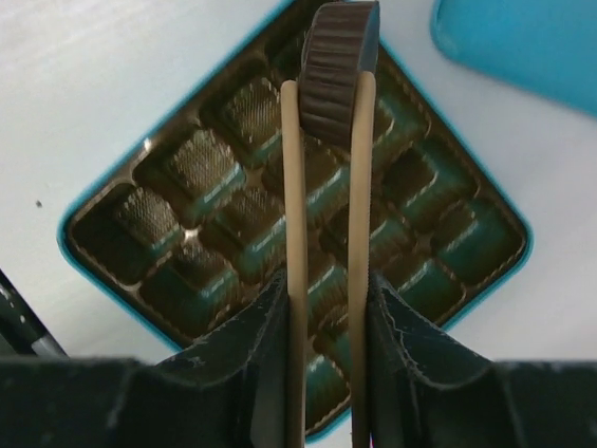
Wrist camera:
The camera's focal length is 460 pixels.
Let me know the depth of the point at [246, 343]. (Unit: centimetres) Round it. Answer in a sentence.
The range from the camera to the point at [246, 343] is 9 cm.

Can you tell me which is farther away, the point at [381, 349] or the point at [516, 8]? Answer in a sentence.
Between the point at [381, 349] and the point at [516, 8], the greater distance from the camera belongs to the point at [516, 8].

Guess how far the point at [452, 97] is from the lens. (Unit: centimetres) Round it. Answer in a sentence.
The point at [452, 97] has a depth from the camera of 27 cm.

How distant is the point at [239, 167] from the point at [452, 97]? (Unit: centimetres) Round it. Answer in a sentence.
The estimated distance from the point at [239, 167] to the point at [452, 97] is 14 cm.

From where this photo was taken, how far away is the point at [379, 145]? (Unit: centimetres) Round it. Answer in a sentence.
The point at [379, 145] appears at a camera distance of 25 cm.

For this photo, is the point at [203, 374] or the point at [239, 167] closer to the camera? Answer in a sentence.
Comparing how far the point at [203, 374] and the point at [239, 167] are from the camera, the nearer is the point at [203, 374].

